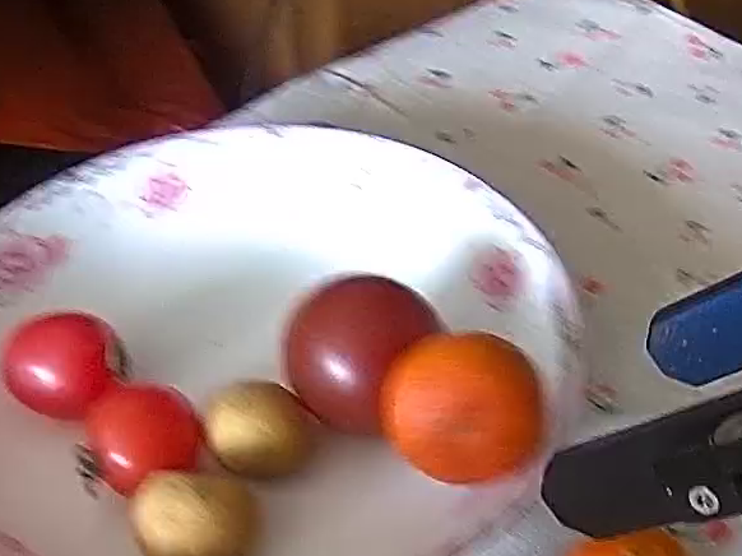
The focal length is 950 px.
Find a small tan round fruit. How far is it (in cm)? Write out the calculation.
Location: (193, 523)
Endpoints: (131, 524), (258, 524)
Size in the image = 258 − 131 = 127 px
Real size ≈ 2.8 cm
Distance from the camera = focal length × real size / size in the image = 950 × 2.8 / 127 = 20.9 cm
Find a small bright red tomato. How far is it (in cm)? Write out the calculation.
Location: (58, 362)
Endpoints: (20, 401), (101, 320)
Size in the image = √((101 − 20)² + (401 − 320)²) = 115 px
Real size ≈ 3.1 cm
Distance from the camera = focal length × real size / size in the image = 950 × 3.1 / 115 = 25.6 cm
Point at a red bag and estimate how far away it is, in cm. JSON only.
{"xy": [15, 28], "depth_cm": 39.0}
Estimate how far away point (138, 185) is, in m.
0.299
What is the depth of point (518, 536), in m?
0.231
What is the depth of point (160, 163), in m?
0.300
